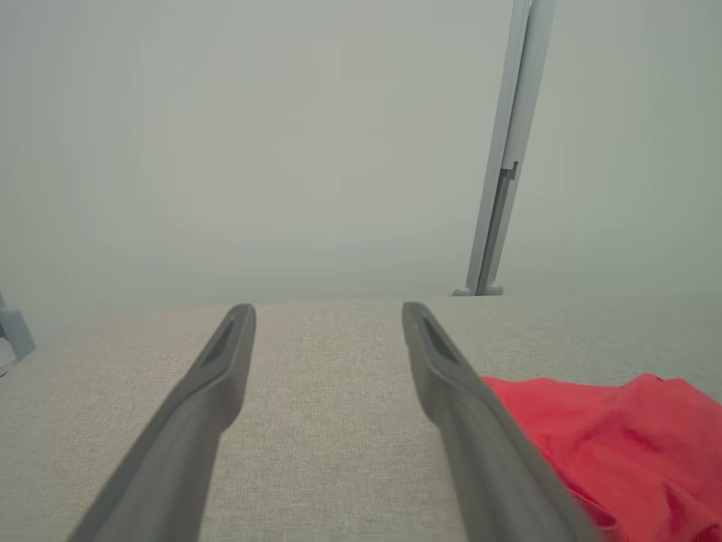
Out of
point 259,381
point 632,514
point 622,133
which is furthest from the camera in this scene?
point 622,133

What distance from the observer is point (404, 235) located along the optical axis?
75.7 cm

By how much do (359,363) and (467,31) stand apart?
23.16 inches

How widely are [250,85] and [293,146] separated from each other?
118 mm

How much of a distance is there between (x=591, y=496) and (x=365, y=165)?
1.973 feet

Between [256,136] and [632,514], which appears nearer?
[632,514]

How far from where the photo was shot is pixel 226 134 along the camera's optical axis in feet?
2.07

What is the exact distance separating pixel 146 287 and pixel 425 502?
2.264 feet

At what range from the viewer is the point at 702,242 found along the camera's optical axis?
844 mm

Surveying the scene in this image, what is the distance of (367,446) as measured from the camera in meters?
0.26

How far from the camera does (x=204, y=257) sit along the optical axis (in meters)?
0.71

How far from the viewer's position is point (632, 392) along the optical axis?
260 millimetres

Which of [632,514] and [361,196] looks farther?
[361,196]

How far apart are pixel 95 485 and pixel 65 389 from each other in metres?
0.13

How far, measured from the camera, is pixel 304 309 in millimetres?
459

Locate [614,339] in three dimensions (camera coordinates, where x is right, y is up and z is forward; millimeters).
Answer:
(274, -74, 408)

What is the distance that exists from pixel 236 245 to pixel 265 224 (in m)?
0.07

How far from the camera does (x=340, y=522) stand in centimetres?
21.3

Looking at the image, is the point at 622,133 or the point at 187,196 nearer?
the point at 187,196

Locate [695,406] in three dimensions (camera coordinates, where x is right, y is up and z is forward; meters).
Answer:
(0.226, -0.091, 0.250)

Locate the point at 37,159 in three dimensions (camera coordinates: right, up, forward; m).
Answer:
(-0.559, 0.195, 0.589)

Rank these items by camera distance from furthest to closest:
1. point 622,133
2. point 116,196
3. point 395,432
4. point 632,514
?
1. point 622,133
2. point 116,196
3. point 395,432
4. point 632,514

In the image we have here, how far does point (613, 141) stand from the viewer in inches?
28.96
